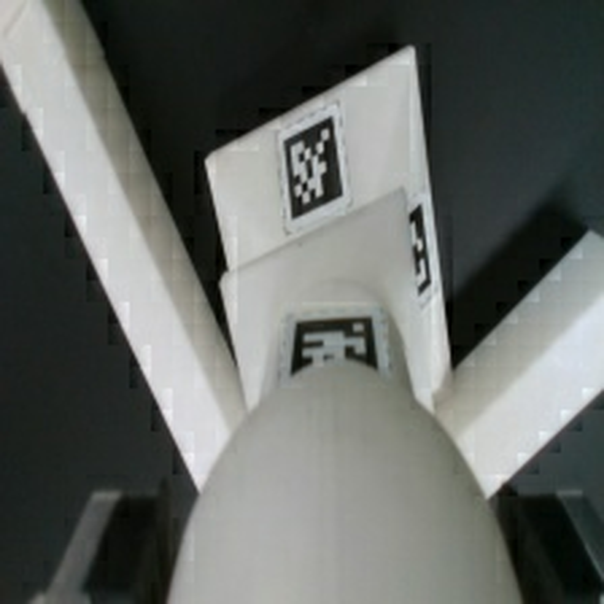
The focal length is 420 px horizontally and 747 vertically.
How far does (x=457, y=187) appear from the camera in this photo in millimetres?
187

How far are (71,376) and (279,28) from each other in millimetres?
137

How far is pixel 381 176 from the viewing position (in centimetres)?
15.9

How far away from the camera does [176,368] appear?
0.173m

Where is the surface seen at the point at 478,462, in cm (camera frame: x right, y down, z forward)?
(7.0, 3.8, 17.4)

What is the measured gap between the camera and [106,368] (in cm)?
20.8

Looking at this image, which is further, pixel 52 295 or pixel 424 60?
pixel 52 295

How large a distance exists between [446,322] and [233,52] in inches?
4.59

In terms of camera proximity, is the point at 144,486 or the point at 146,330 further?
the point at 144,486

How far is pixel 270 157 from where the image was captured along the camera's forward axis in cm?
15.7

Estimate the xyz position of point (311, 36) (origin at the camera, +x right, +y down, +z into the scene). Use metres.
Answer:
(0.002, -0.062, 0.179)

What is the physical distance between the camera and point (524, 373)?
0.167m

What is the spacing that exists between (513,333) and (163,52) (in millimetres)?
165

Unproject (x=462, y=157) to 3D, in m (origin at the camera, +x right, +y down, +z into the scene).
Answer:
(0.068, -0.034, 0.185)

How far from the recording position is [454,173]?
186 millimetres

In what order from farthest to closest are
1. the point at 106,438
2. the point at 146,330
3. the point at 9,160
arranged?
the point at 106,438 > the point at 9,160 > the point at 146,330

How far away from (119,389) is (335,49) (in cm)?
13.7

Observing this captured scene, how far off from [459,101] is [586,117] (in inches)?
2.10

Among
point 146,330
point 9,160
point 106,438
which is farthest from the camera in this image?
point 106,438

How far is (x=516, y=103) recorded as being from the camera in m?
0.180

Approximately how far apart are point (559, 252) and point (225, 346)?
152mm

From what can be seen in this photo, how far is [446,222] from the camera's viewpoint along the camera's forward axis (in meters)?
0.189
